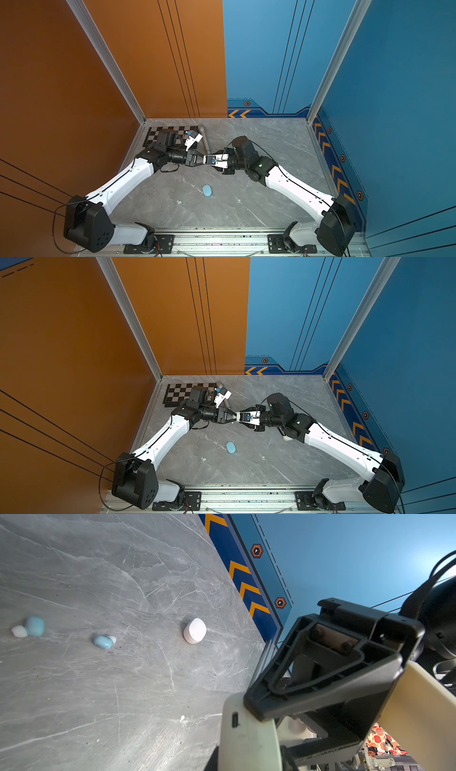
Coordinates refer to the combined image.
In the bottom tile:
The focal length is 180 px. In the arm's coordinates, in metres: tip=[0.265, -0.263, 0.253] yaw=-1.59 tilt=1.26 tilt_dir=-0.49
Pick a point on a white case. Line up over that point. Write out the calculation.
White case: at (194, 630)
Going straight down, the gripper lands at: (79, 766)
Offset right in the image ≈ 0.102 m
Offset up in the image ≈ 0.239 m
Image right, in the arm's axes = (cos(yaw), sin(yaw)) = (cos(-1.59), sin(-1.59)) = (-0.019, -1.000)
Image up, in the arm's axes = (-sin(yaw), cos(yaw)) = (1.000, -0.019)
Move = offset right × image right + offset up × image up = 0.102 × (-0.019, -1.000) + 0.239 × (1.000, -0.019) = (0.237, -0.107) m
Target = tip + move = (0.265, -0.263) + (0.237, -0.107) = (0.502, -0.370) m
Length of the move = √(0.237² + (-0.107)²) = 0.260 m
Already lined up (within 0.02 m)? 0.260 ≥ 0.02, so no
